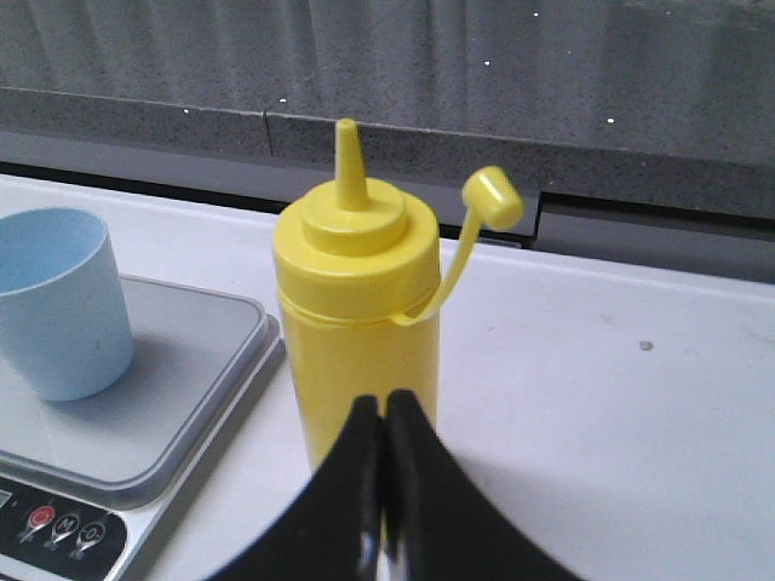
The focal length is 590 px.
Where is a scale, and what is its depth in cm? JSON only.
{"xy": [95, 466], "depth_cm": 28.6}
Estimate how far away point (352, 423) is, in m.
0.099
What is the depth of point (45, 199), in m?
0.577
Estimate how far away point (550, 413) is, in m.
0.350
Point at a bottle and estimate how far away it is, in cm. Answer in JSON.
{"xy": [361, 291], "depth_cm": 19.5}
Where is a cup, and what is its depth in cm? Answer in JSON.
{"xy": [65, 333], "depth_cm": 28.3}
